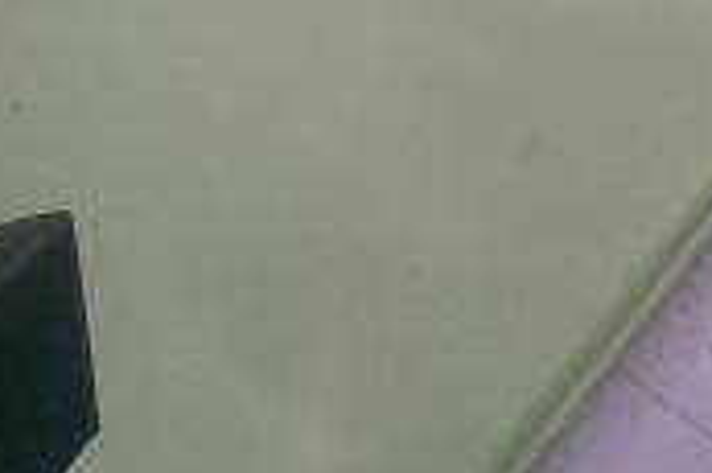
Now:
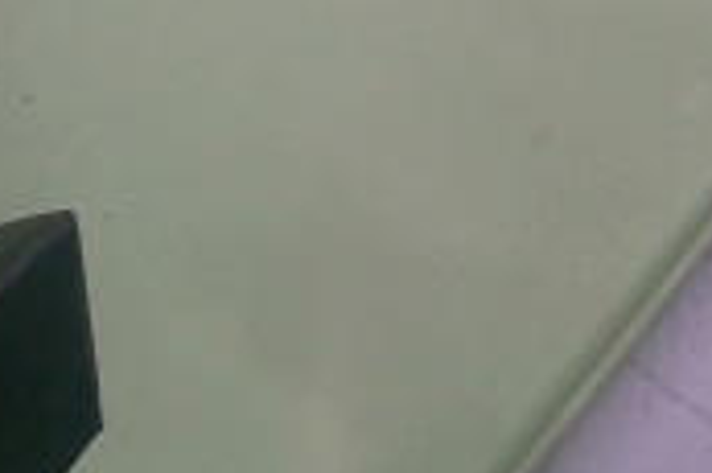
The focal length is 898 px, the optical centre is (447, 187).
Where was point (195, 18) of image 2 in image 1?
[185, 27]
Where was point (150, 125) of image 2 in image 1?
[140, 133]
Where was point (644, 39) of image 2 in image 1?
[631, 49]
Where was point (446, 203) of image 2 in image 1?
[436, 212]
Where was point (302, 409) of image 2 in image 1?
[292, 416]
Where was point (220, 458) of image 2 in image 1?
[210, 466]
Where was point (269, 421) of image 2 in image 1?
[259, 429]
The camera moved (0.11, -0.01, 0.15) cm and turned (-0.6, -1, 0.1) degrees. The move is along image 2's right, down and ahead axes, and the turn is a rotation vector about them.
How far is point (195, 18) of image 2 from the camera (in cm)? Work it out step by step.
Match in image 1: (185, 27)
Lens distortion: small
Without the rotation = (185, 27) rotated by (0.6, 1, -0.1) degrees = (201, 19)
Disparity in x = 201 - 195 = 6 px, too small to triangulate
Depth ≈ 23.7 cm
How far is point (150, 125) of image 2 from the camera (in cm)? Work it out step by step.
Match in image 1: (140, 133)
Lens distortion: small
Without the rotation = (140, 133) rotated by (0.6, 1, -0.1) degrees = (157, 124)
Disparity in x = 157 - 150 = 7 px, too small to triangulate
Depth ≈ 22.0 cm
